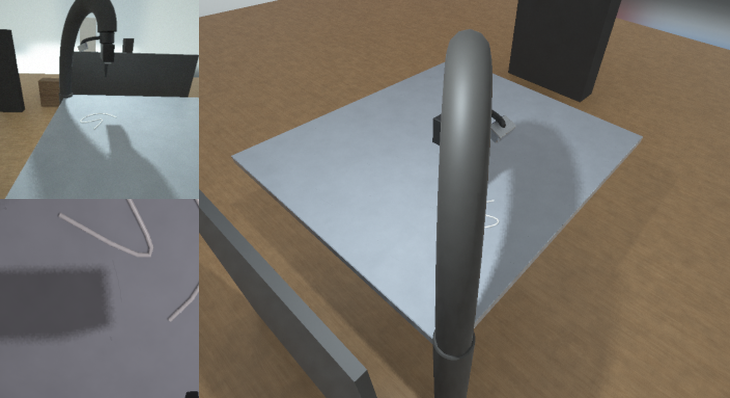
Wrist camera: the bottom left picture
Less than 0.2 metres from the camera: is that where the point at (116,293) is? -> No.
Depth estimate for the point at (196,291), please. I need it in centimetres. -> 31.3 centimetres.
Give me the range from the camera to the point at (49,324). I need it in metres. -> 0.364 metres.
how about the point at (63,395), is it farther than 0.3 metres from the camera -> Yes.
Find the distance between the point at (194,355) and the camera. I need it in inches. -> 13.7 inches.
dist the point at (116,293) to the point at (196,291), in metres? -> 0.083 metres.
